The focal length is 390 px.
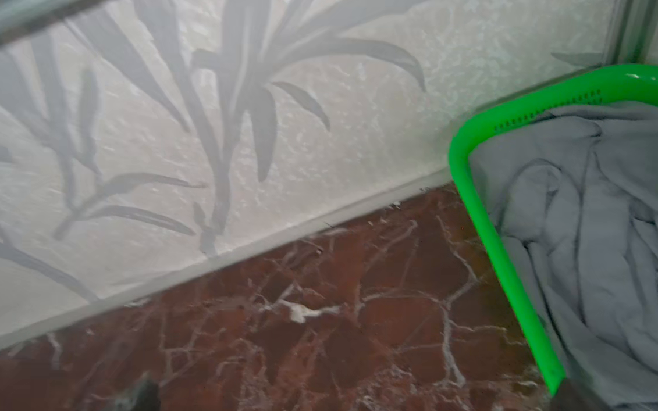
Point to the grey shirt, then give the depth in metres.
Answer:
[654,281], 0.374 metres

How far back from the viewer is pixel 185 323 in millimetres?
562

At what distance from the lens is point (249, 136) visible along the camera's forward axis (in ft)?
1.565

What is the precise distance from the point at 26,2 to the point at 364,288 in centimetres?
41.7

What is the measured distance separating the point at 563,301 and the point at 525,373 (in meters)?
0.081

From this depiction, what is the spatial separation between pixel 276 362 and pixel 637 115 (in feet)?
1.571

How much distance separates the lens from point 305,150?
0.506m

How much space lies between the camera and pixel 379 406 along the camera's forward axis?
426 mm

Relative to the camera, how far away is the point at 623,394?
31.0cm

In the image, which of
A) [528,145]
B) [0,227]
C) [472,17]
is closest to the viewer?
[472,17]

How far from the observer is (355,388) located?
0.443m

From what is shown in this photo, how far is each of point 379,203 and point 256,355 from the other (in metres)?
0.243

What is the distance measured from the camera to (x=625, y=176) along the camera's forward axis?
1.295 feet

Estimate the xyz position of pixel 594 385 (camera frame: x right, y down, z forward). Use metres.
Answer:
(0.217, 0.136, 0.318)

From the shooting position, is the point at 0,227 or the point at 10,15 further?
the point at 0,227

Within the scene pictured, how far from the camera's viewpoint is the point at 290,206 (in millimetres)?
579

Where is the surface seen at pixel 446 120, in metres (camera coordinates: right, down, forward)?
(0.157, -0.107, 0.507)

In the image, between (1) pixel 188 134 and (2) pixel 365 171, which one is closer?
(1) pixel 188 134
